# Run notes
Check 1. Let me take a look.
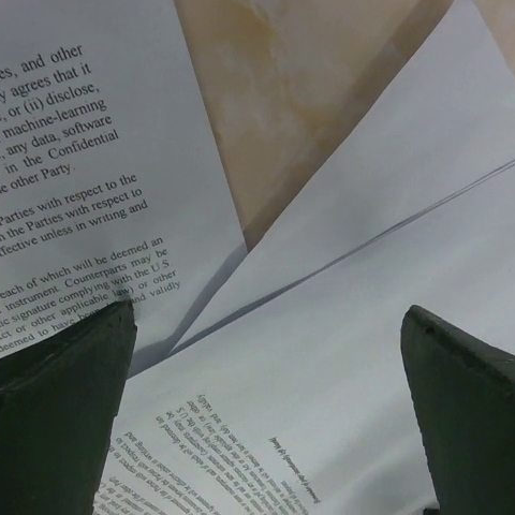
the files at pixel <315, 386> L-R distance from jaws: 2.2 cm right
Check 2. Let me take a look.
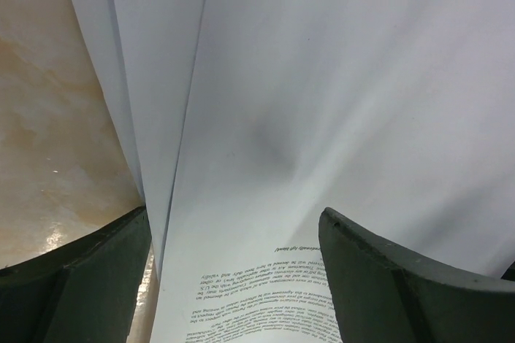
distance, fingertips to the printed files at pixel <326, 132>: 6.3 cm
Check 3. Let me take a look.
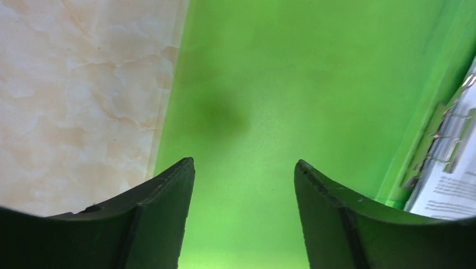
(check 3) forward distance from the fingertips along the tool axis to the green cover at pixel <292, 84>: 8.0 cm
